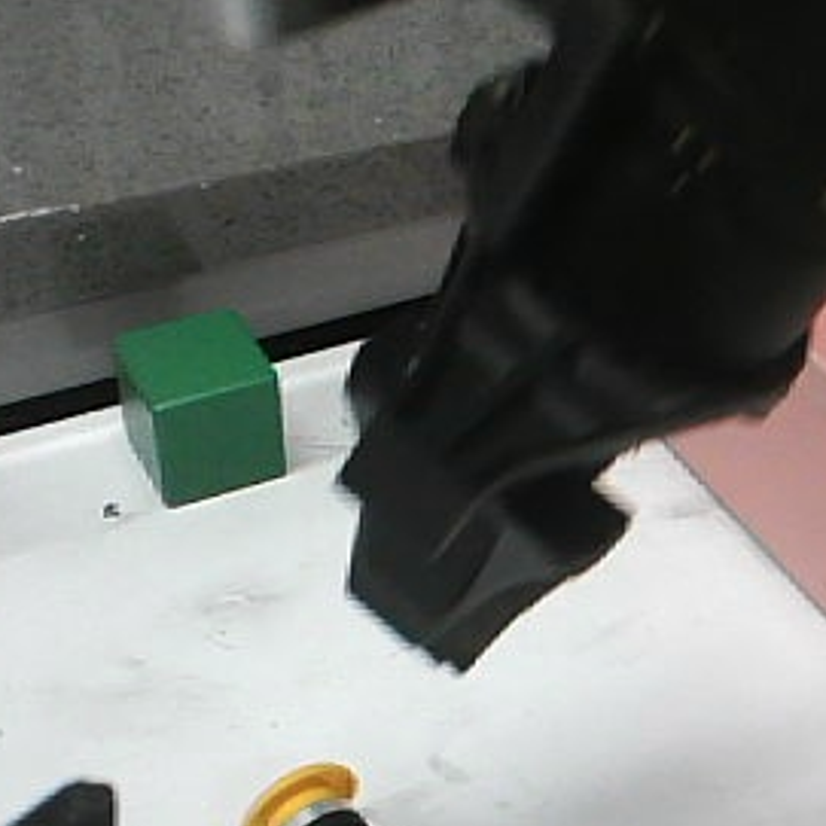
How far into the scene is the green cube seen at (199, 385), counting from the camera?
Around 53.9 cm
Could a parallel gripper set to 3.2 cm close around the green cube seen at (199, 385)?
No
